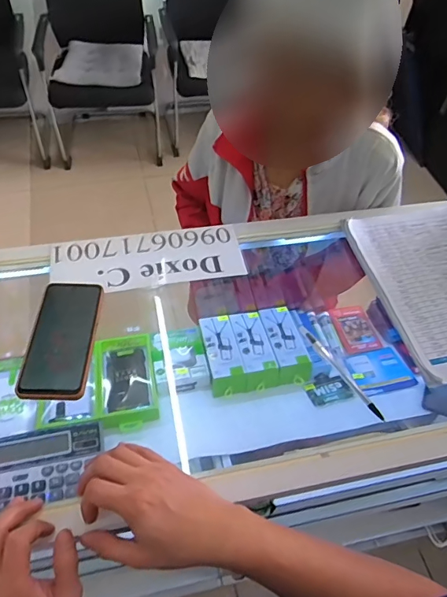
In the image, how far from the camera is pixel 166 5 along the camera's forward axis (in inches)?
92.34

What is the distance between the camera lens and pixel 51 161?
2460 mm

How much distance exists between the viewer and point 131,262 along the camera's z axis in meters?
0.644

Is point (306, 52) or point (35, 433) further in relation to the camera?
point (35, 433)

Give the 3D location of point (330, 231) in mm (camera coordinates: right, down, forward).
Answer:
(175, -109, 727)

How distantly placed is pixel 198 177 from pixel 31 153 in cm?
197.4

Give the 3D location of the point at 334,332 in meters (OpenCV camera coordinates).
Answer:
(0.231, 0.071, 0.915)

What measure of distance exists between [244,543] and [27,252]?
0.486 meters

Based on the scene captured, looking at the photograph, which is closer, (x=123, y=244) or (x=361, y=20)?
(x=361, y=20)

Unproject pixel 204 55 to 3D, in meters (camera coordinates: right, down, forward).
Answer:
(-0.103, -1.297, 2.361)

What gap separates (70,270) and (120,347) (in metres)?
0.261

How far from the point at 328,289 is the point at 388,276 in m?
0.356

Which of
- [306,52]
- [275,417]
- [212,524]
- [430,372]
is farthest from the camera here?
[275,417]

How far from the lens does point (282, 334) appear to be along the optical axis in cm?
85.1

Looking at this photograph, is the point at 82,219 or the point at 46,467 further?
the point at 82,219

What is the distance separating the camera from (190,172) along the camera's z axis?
2.938 ft

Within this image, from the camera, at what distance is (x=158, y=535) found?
388 millimetres

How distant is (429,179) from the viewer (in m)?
2.529

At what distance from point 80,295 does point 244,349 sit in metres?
0.344

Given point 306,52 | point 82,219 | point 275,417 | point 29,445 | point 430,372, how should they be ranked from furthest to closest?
point 82,219 > point 275,417 > point 29,445 > point 306,52 > point 430,372

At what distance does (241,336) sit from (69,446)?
13.96 inches

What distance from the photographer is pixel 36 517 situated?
1.425 ft

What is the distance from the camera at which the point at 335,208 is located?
2.477ft
